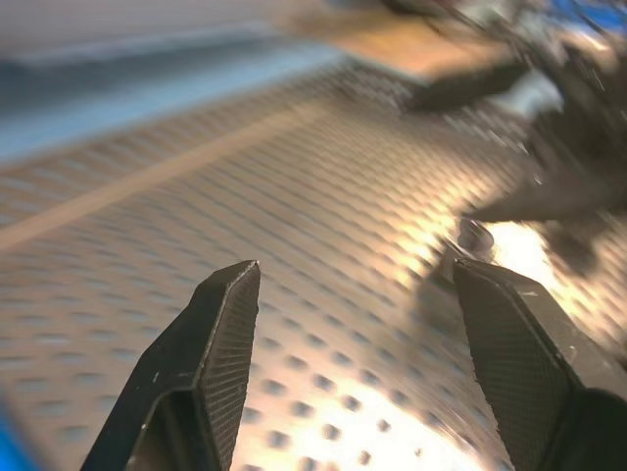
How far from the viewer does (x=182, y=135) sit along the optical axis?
28.0cm

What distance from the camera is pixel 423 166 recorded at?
0.325 m

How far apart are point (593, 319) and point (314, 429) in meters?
0.167

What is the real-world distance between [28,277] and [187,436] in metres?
0.177

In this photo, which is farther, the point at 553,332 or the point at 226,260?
the point at 226,260

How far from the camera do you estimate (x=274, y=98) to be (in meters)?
0.348

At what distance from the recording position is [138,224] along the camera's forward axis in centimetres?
22.9

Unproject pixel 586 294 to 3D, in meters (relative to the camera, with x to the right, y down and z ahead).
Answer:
(0.161, 0.033, 0.221)

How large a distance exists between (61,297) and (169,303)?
52 mm

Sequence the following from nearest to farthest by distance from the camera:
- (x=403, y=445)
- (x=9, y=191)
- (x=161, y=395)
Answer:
(x=161, y=395) < (x=403, y=445) < (x=9, y=191)

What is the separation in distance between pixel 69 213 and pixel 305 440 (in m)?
0.189

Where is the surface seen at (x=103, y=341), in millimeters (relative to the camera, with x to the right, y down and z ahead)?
(-92, 45, 167)

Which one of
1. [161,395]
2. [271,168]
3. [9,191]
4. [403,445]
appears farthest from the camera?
[271,168]

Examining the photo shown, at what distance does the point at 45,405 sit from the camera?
0.143 m

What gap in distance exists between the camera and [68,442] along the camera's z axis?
134mm

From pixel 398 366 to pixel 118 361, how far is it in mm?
122

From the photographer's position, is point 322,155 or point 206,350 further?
point 322,155

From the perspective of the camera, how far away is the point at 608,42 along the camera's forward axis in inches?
6.92

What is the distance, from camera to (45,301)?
17.9 centimetres

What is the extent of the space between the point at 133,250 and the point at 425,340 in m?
0.162

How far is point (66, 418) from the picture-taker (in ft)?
0.459

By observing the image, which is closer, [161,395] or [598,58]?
[161,395]

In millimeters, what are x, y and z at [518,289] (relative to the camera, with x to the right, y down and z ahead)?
(41, 10, 75)
